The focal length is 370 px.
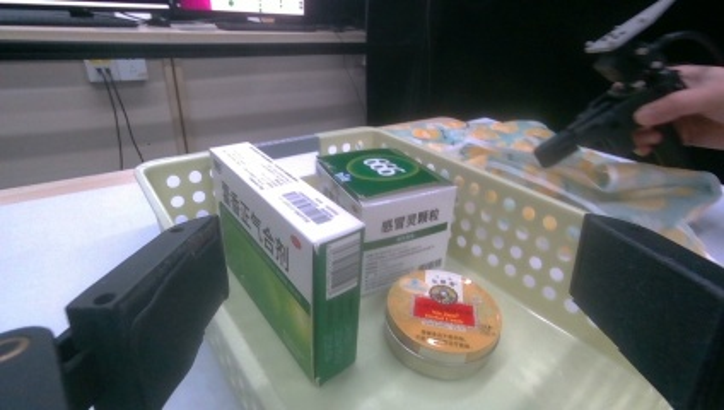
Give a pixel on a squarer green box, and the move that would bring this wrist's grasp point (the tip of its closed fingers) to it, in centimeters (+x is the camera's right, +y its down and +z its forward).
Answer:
[385,205], offset (0.5, -0.7, 12.2)

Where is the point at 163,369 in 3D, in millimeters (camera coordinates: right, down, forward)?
(-35, 29, 65)

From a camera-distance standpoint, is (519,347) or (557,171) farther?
(557,171)

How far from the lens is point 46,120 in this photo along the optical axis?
1195 mm

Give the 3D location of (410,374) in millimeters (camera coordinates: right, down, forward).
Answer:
(28, 97, 212)

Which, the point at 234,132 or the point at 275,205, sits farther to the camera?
the point at 234,132

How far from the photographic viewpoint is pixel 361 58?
1.895 m

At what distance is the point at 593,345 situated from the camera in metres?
0.232

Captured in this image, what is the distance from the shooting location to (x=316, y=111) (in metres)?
1.842

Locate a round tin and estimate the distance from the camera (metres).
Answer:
[443, 316], 0.219 metres

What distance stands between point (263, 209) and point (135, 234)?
0.639 ft

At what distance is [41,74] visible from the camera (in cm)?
114.9

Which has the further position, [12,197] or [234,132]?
[234,132]

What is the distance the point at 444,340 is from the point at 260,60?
1.614m

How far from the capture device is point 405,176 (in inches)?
10.28

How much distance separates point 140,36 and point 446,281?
3.993 ft

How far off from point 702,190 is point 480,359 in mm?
306

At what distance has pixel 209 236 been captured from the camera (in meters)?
0.083

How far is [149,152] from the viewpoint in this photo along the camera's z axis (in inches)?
56.01
